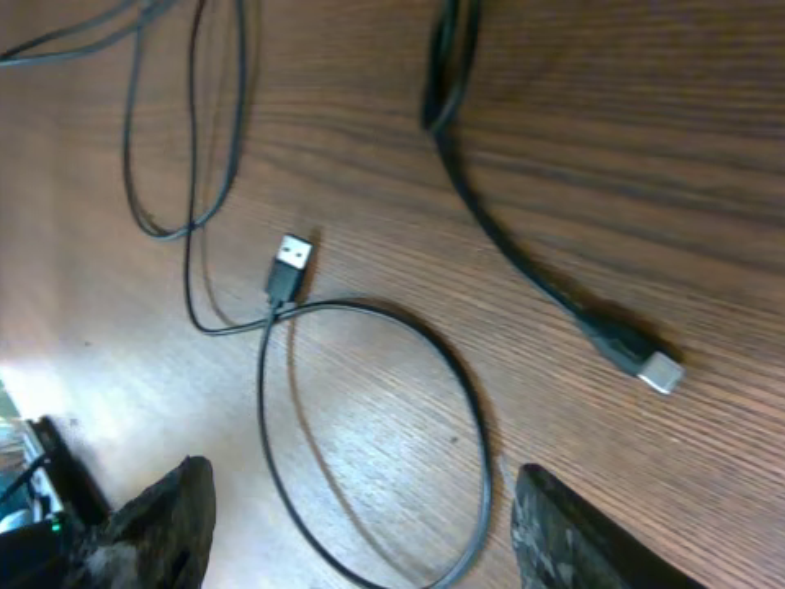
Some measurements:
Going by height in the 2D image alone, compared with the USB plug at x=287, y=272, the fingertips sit lower.
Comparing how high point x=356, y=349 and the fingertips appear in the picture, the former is higher.
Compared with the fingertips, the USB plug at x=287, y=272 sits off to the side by 37 mm left.
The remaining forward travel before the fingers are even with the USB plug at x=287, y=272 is 147 mm.
